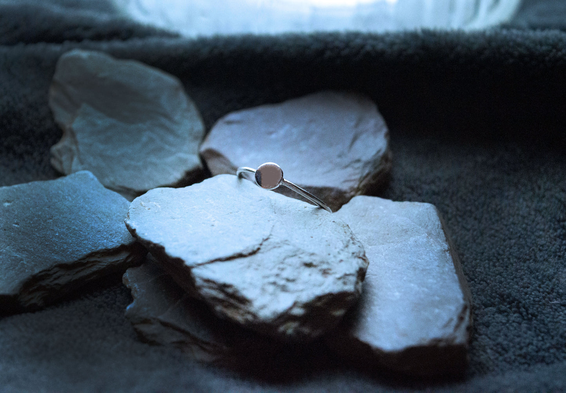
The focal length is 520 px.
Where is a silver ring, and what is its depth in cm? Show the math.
Location: (277, 179)
Edge pixels: (239, 167), (331, 210)
Apparent size = √((331 − 239)² + (210 − 167)²) = 102 px
Actual size ≈ 2.0 cm
Depth = focal length × actual size ÷ apparent size = 520 × 2.0 ÷ 102 = 10.2 cm
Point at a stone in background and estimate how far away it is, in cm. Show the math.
Location: (307, 144)
Edge pixels: (205, 139), (389, 149)
Apparent size = √((389 − 205)² + (149 − 139)²) = 184 px
Actual size ≈ 4.5 cm
Depth = focal length × actual size ÷ apparent size = 520 × 4.5 ÷ 184 = 12.7 cm
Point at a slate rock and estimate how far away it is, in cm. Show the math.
Location: (253, 254)
Edge pixels: (131, 205), (358, 296)
Apparent size = √((358 − 131)² + (296 − 205)²) = 245 px
Actual size ≈ 4.2 cm
Depth = focal length × actual size ÷ apparent size = 520 × 4.2 ÷ 245 = 8.9 cm
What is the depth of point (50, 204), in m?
0.102
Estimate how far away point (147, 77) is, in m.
0.135
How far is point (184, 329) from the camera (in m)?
0.087
